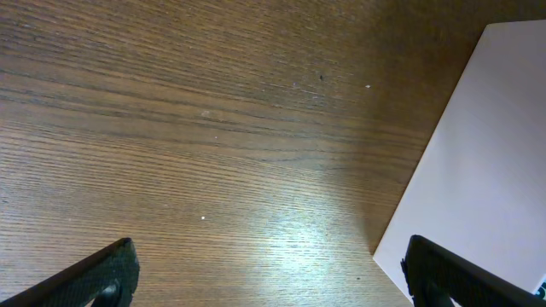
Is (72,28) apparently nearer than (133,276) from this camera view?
No

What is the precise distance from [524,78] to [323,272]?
0.606ft

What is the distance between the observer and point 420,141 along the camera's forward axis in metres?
0.202

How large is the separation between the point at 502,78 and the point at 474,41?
0.036 meters

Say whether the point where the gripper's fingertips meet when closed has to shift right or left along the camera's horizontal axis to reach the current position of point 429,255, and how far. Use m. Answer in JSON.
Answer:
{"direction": "right", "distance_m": 0.047}

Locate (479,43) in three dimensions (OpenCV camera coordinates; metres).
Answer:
(0.139, -0.075, 0.185)

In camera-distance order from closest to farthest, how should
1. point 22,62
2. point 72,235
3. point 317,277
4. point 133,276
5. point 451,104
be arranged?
point 133,276
point 22,62
point 72,235
point 451,104
point 317,277

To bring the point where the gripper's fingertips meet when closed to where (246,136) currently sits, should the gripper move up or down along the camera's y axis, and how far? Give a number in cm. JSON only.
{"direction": "up", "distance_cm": 4.4}

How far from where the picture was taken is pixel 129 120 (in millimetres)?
142

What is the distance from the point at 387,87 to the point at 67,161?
0.189 metres

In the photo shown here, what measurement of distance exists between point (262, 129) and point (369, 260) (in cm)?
15.3

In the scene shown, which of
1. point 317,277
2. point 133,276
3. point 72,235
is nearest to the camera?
point 133,276

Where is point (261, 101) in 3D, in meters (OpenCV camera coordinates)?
(-0.007, -0.030, 0.158)

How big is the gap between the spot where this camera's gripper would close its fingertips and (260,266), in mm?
116

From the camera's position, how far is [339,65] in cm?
16.4

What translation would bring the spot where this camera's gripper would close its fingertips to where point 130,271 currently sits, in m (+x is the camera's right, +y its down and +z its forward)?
(-0.047, 0.005, -0.004)

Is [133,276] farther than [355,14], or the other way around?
[355,14]

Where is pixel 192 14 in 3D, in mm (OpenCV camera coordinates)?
(-40, -68, 133)

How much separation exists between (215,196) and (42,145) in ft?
0.299

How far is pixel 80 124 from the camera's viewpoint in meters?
0.136

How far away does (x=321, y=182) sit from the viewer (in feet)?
0.623

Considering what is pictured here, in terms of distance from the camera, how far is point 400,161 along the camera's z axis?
8.03 inches

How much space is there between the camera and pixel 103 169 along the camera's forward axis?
14.7 cm

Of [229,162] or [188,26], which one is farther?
[229,162]

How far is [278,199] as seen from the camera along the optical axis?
185 mm

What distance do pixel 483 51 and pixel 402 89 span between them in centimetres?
6.0

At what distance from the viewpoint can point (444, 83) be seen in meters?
0.190
